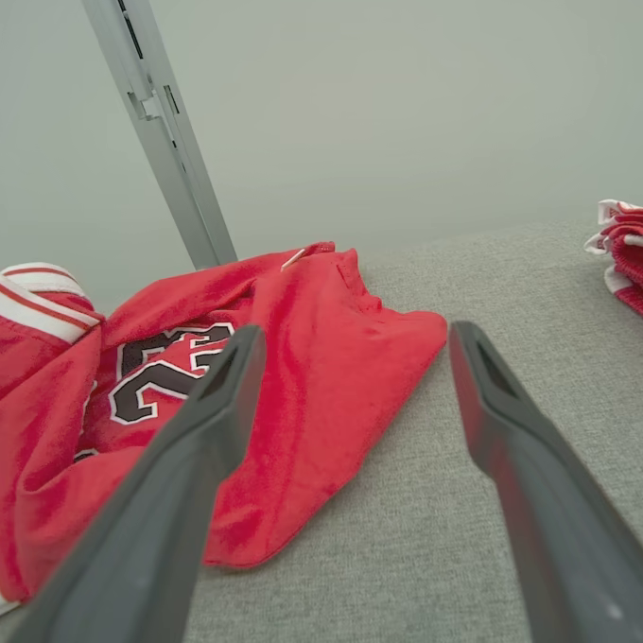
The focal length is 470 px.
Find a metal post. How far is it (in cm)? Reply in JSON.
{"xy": [161, 123], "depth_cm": 62.5}
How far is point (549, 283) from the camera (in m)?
0.303
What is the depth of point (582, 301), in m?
0.280
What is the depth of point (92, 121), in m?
0.620
